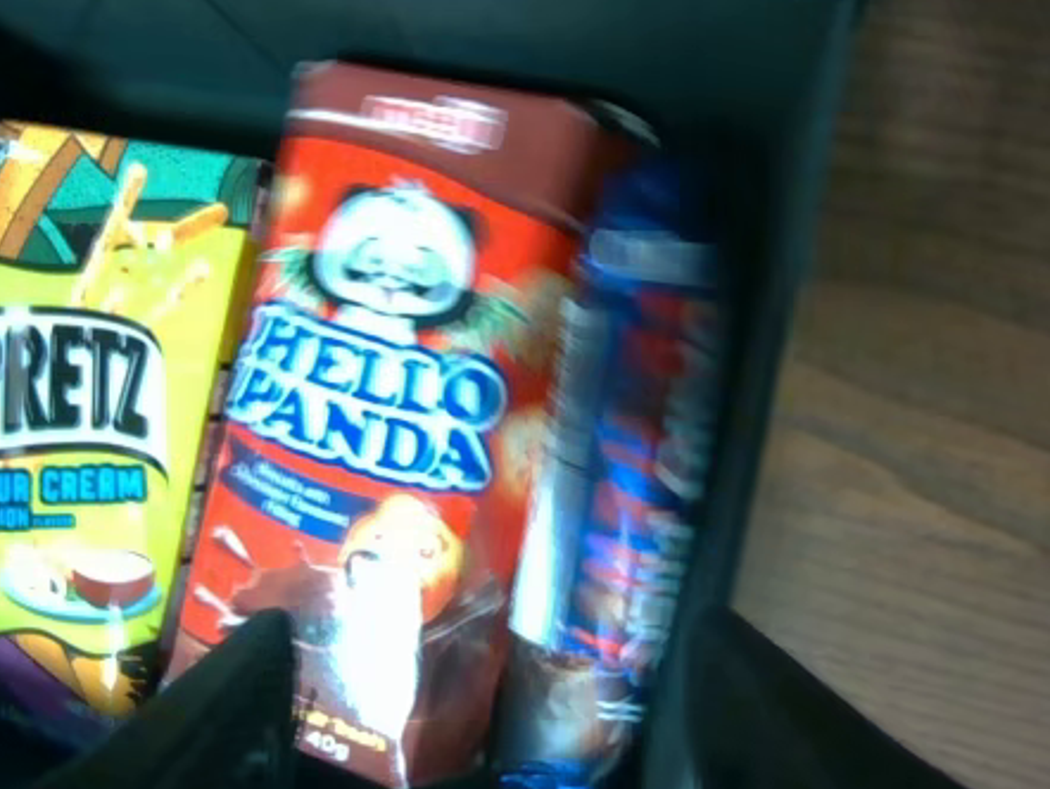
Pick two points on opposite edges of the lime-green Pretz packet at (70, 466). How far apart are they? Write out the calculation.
True size ≈ 14.0 cm
Edges: (29, 717), (125, 140)
Size in the image = √((125 − 29)² + (717 − 140)²) = 585 px
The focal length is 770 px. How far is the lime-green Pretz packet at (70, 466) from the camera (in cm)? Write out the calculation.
Distance = focal length × true size ÷ size in the image = 770 × 14.0 ÷ 585 = 18.4 cm
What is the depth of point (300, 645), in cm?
15.6
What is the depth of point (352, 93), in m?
0.154
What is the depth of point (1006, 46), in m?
0.173
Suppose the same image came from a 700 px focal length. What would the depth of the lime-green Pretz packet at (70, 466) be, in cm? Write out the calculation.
Distance = focal length × true size ÷ size in the image = 700 × 14.0 ÷ 585 = 16.8 cm
